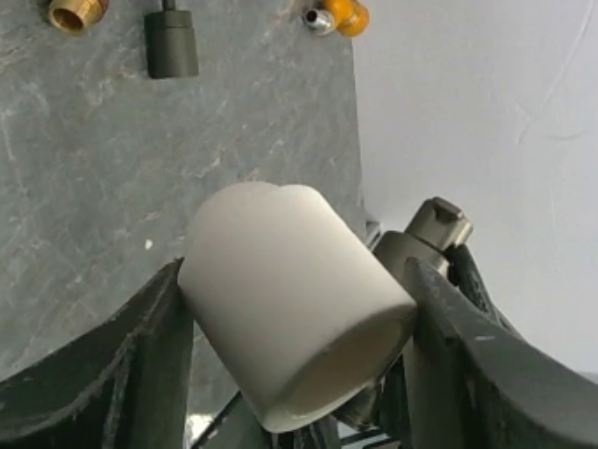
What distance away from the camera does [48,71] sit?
1.103 ft

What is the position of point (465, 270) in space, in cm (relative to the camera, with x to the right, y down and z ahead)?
(5.3, 1.4, 21.9)

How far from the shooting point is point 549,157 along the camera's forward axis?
0.812 meters

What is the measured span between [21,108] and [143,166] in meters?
0.102

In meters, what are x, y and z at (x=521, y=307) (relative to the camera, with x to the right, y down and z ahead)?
(0.285, 0.105, 0.885)

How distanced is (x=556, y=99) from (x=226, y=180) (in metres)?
0.462

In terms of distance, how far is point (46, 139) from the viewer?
337mm

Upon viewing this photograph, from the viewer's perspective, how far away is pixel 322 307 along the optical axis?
12.2 centimetres

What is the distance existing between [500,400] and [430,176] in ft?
2.630

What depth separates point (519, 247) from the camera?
0.860 metres

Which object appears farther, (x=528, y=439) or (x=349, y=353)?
(x=349, y=353)

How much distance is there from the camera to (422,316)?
0.120 metres

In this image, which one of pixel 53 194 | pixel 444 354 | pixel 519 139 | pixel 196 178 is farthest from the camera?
pixel 519 139

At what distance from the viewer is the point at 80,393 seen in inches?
3.18

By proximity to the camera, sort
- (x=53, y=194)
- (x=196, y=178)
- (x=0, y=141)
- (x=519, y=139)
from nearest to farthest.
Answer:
(x=0, y=141) < (x=53, y=194) < (x=196, y=178) < (x=519, y=139)

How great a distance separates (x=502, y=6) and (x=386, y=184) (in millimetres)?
257

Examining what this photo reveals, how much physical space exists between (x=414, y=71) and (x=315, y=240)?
2.392ft

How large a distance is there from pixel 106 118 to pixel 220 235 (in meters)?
0.264

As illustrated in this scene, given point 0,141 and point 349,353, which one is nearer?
point 349,353

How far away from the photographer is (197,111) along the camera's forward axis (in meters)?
0.474

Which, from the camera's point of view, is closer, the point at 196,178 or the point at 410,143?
the point at 196,178

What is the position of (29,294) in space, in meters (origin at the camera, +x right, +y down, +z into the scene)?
(-0.128, 0.033, 0.330)

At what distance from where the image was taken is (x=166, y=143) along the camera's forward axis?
0.437 m
